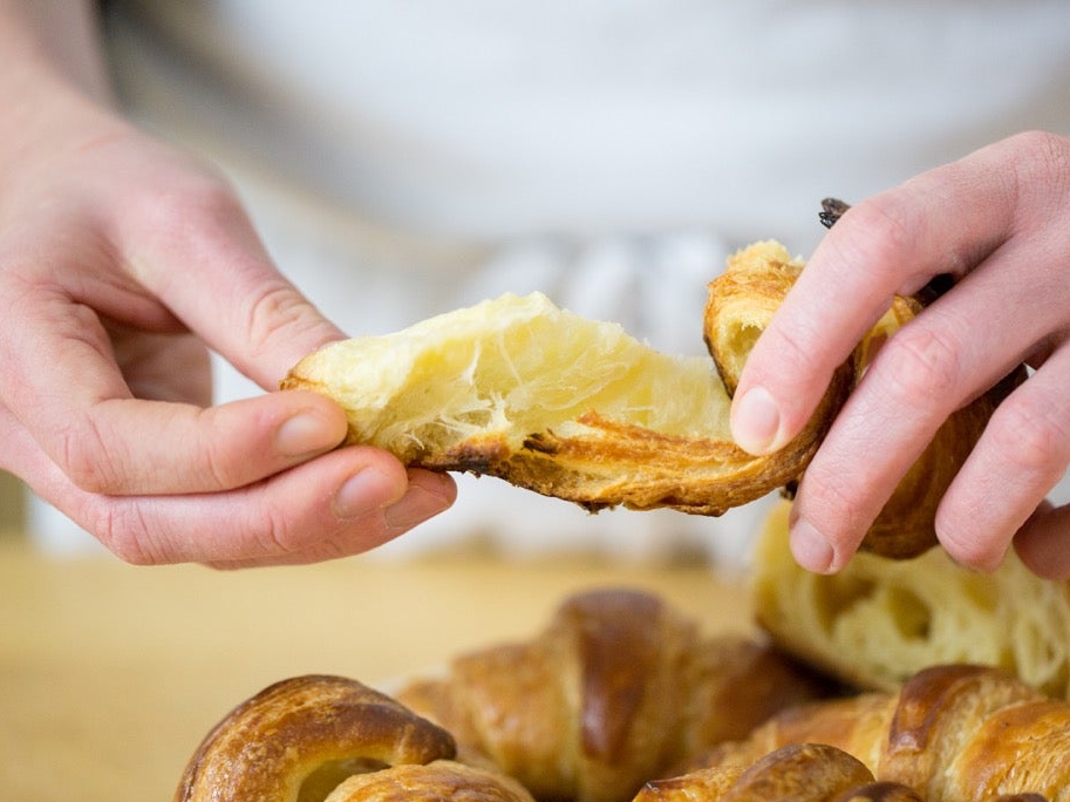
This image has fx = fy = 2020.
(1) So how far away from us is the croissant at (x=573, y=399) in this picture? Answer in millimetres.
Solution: 423 millimetres
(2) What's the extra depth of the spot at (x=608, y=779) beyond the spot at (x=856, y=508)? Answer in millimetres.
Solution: 86 millimetres
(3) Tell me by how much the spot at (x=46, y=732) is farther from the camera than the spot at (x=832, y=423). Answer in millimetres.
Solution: 183 millimetres
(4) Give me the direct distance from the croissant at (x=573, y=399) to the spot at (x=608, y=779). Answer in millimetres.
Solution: 116 millimetres
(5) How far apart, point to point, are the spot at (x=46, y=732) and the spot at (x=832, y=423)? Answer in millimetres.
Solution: 296 millimetres
